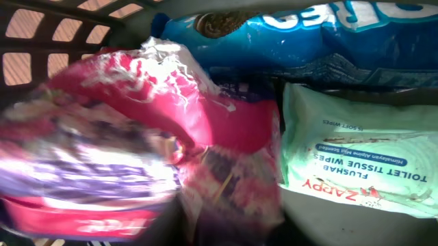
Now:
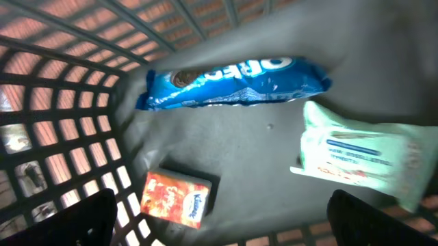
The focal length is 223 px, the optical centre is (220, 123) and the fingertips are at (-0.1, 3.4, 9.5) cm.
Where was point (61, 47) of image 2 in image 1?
out of view
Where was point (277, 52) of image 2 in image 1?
out of view
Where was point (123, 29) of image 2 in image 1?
out of view
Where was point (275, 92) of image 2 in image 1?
[395, 69]
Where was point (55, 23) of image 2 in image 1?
out of view
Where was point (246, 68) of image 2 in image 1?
[345, 13]
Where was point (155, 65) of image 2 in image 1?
[168, 8]
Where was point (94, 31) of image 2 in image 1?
out of view
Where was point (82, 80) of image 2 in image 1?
[44, 33]
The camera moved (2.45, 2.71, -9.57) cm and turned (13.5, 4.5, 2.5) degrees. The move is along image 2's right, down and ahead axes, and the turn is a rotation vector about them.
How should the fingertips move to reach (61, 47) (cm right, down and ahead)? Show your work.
Same point in image 1: out of view, so can't triangulate
Estimated depth ≈ 16.8 cm
Right of the camera = (x - centre x) · depth / focal length = (61 - 220) · 16.8 / 223 = -12.0 cm
Down from the camera = (y - centre y) · depth / focal length = (47 - 123) · 16.8 / 223 = -5.7 cm
Offset = (right, down, depth) - fingertips = (-12.0, -5.7, 16.8) - (-0.1, 3.4, 9.5) = (-11.9, -9.1, 7.3) cm
Between the fingers? no
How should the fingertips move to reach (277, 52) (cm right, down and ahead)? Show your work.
Same point in image 1: out of view, so can't triangulate
Estimated depth ≈ 25.1 cm
Right of the camera = (x - centre x) · depth / focal length = (277 - 220) · 25.1 / 223 = 6.4 cm
Down from the camera = (y - centre y) · depth / focal length = (52 - 123) · 25.1 / 223 = -8.0 cm
Offset = (right, down, depth) - fingertips = (6.4, -8.0, 25.1) - (-0.1, 3.4, 9.5) = (6.5, -11.4, 15.6) cm
Between the fingers? no
